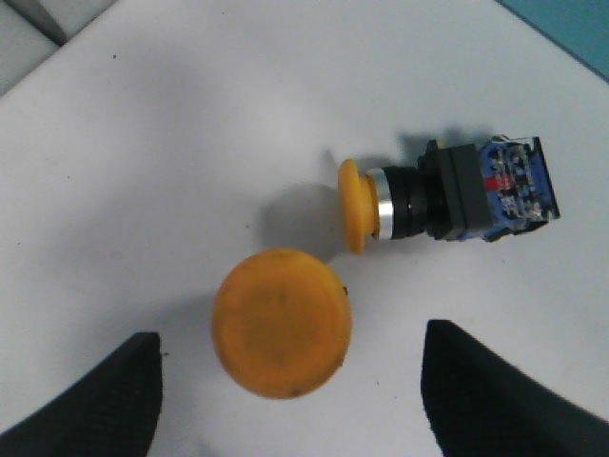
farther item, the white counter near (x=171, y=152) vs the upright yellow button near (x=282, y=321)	the white counter
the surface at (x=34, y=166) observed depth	22.3 centimeters
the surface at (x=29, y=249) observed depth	21.3 centimeters
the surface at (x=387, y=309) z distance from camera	19.8 centimeters
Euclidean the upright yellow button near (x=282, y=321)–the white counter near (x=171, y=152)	12.3 centimeters
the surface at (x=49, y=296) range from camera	20.8 centimeters
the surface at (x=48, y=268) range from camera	21.1 centimeters
